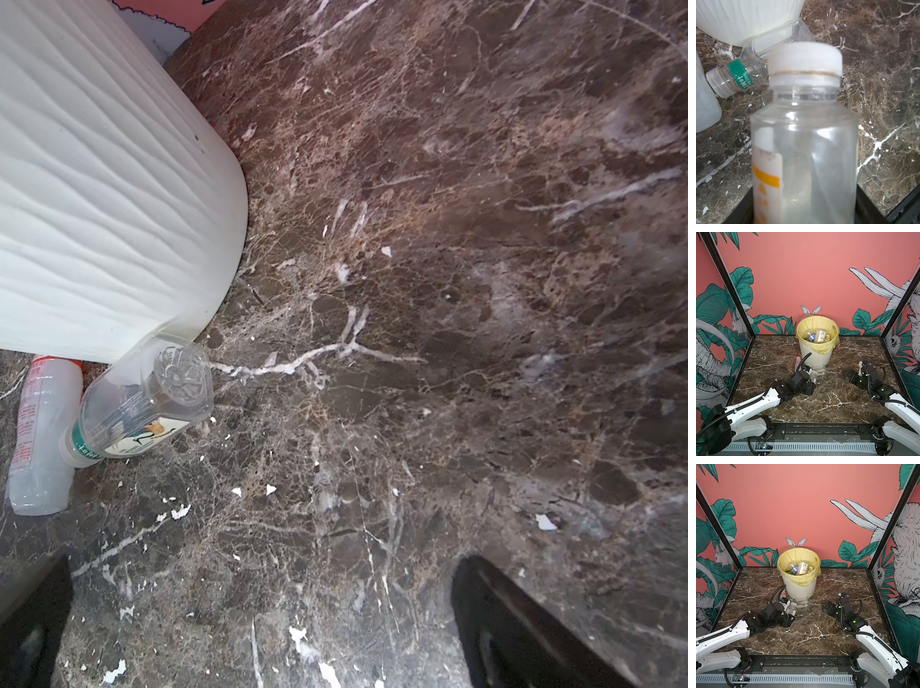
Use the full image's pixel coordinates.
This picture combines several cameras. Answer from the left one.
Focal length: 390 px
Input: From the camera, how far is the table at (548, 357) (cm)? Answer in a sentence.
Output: The range from the camera to the table at (548, 357) is 21.6 centimetres.
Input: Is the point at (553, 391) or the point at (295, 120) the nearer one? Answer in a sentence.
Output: When the point at (553, 391) and the point at (295, 120) are compared by distance to the camera, the closer is the point at (553, 391).
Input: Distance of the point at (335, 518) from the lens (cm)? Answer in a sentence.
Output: The picture puts the point at (335, 518) at a depth of 23.6 centimetres.
